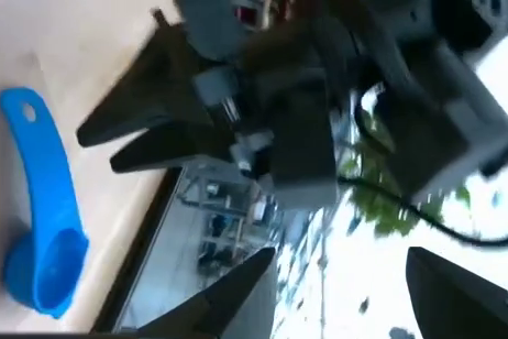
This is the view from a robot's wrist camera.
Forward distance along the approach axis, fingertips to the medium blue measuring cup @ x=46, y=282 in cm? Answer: 8.3 centimetres.
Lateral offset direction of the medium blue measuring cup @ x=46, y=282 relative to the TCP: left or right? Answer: Left.
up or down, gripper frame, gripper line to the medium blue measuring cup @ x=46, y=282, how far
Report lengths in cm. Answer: 6.3 centimetres down.
